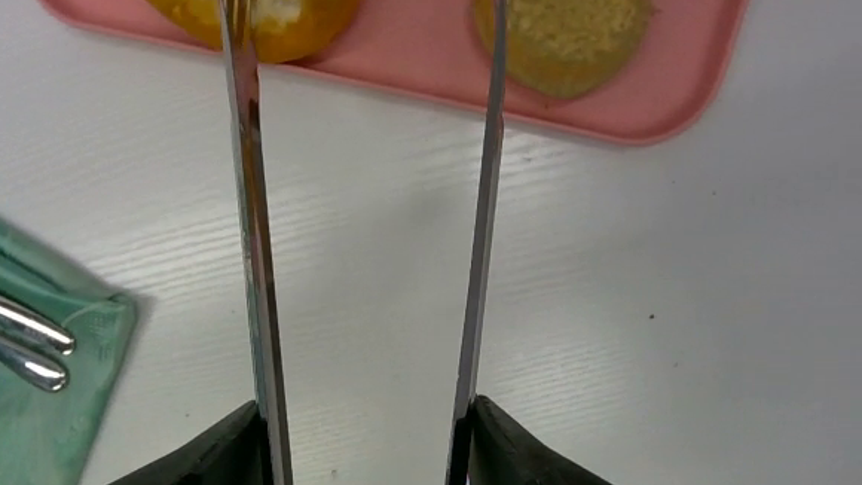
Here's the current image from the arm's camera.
left/right distance from the fingertips to the bread seen at (x=300, y=2) left: 1 inch
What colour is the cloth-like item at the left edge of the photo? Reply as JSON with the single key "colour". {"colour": "green"}
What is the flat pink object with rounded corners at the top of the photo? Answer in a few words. A shallow tray
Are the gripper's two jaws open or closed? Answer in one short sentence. The gripper's two jaws are open, with a wide gap between them.
